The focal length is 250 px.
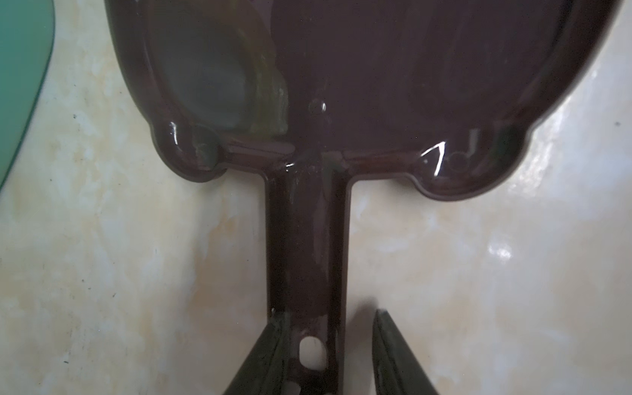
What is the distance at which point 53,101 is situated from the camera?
137 millimetres

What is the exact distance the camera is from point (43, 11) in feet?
0.403

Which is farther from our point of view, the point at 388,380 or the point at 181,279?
the point at 181,279

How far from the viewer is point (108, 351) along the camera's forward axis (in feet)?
0.500

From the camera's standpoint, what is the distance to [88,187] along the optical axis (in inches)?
5.45

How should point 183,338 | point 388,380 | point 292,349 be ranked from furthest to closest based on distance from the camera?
point 183,338 > point 292,349 > point 388,380

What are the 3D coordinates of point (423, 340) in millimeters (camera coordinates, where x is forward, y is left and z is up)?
(98, -41, -51)

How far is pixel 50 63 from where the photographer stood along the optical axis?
0.134 meters

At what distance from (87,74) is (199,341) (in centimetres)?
13.5

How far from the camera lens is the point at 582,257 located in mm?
78

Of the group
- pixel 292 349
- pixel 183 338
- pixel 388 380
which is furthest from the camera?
pixel 183 338

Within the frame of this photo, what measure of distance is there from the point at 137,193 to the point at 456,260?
14.5 cm

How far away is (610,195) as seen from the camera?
7.3cm

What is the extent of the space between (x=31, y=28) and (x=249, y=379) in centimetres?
17.3

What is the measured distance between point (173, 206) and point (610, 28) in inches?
6.71

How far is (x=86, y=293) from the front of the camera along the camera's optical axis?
15.1 cm

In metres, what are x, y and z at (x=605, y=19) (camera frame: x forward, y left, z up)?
(0.065, -0.082, 0.047)

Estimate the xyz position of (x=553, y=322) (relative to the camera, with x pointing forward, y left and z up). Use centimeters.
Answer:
(8.4, -8.0, -3.9)

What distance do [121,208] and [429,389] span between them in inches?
5.91

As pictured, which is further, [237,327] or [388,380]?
[237,327]

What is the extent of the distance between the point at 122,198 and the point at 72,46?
0.074m

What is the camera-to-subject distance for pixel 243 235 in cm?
11.4

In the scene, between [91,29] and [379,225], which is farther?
[91,29]
